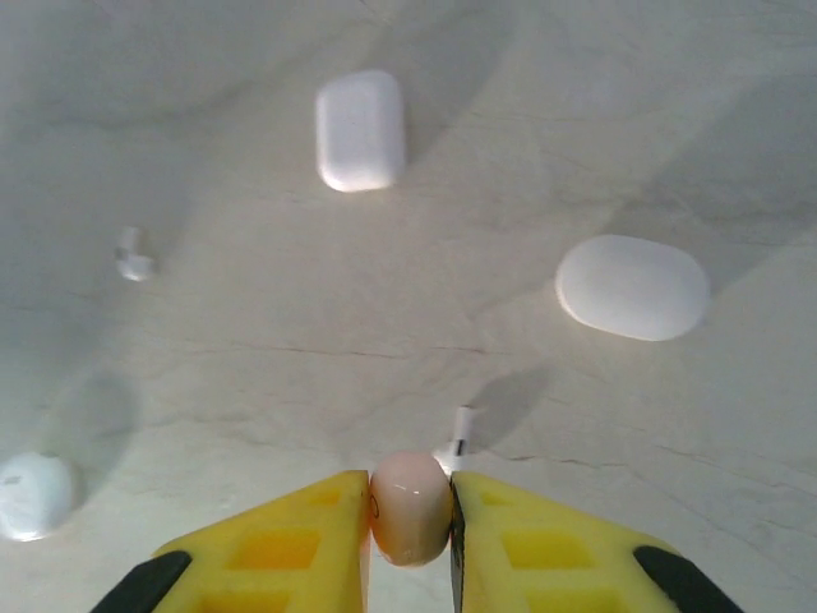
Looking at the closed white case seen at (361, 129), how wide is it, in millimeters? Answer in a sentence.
The estimated width of the closed white case seen at (361, 129) is 45 millimeters.
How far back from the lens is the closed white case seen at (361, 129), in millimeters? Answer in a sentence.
The camera sees the closed white case seen at (361, 129) at a depth of 243 millimeters.
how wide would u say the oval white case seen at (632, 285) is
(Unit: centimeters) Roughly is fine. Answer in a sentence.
Edge to edge, the oval white case seen at (632, 285) spans 4 centimeters.
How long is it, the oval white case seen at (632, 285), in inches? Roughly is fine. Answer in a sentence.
The estimated length of the oval white case seen at (632, 285) is 2 inches.
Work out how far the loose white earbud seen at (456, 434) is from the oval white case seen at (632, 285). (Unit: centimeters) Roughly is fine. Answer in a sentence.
A straight line from the loose white earbud seen at (456, 434) to the oval white case seen at (632, 285) would be 11 centimeters long.
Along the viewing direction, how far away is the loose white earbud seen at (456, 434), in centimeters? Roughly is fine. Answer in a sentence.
From the viewpoint of this photo, the loose white earbud seen at (456, 434) is 24 centimeters away.
